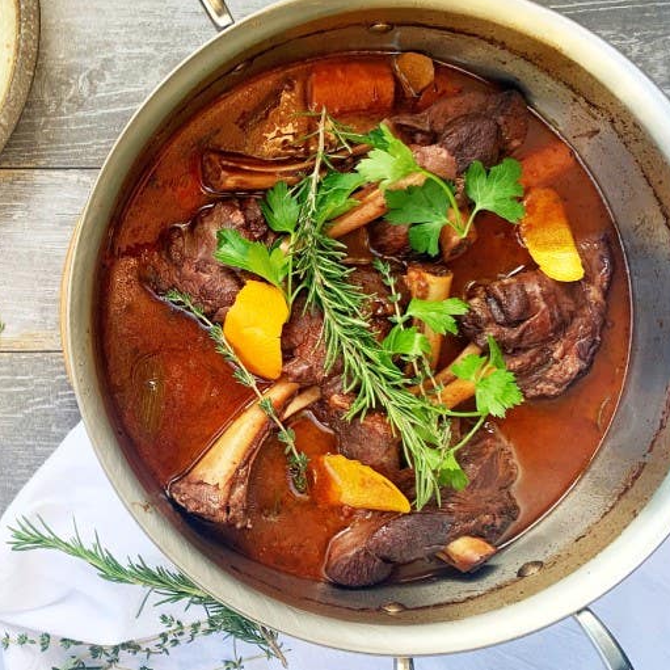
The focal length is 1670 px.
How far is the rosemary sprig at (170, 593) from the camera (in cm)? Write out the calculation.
Edges: (13, 526), (278, 638)
True size: about 15.5 cm
Size in the image = sqrt((278 - 13)^2 + (638 - 526)^2) = 288 px
Distance from the camera = focal length * true size / size in the image = 1670 * 15.5 / 288 = 89.9 cm
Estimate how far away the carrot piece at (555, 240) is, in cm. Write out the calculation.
Edges: (532, 189), (561, 282)
True size: about 5.0 cm
Size in the image = sqrt((561 - 532)^2 + (282 - 189)^2) = 97 px
Distance from the camera = focal length * true size / size in the image = 1670 * 5.0 / 97 = 86.1 cm
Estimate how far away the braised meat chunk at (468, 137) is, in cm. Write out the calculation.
Edges: (411, 148), (528, 109)
True size: about 6.3 cm
Size in the image = sqrt((528 - 411)^2 + (148 - 109)^2) = 123 px
Distance from the camera = focal length * true size / size in the image = 1670 * 6.3 / 123 = 85.5 cm
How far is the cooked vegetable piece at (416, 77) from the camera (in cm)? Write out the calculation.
Edges: (413, 52), (413, 97)
True size: about 2.3 cm
Size in the image = 97 - 52 = 45 px
Distance from the camera = focal length * true size / size in the image = 1670 * 2.3 / 45 = 85.4 cm
